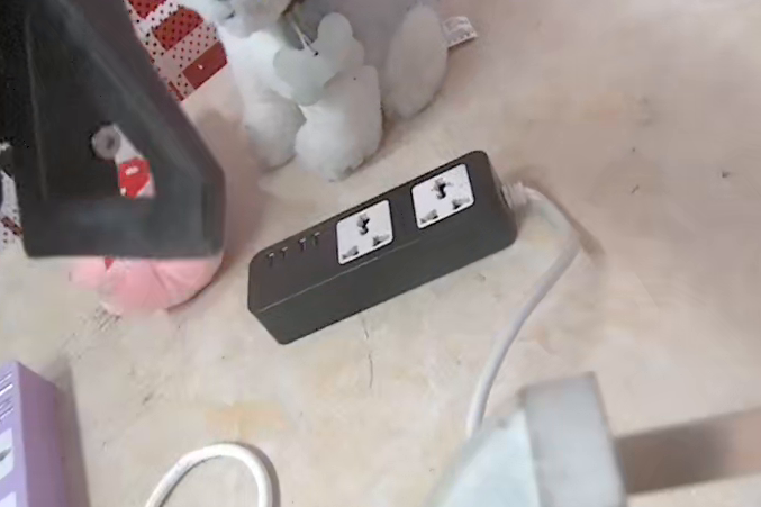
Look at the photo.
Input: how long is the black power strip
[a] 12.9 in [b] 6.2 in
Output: b
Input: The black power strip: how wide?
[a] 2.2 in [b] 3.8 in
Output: a
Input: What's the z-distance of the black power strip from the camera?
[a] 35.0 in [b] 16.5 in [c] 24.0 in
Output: b
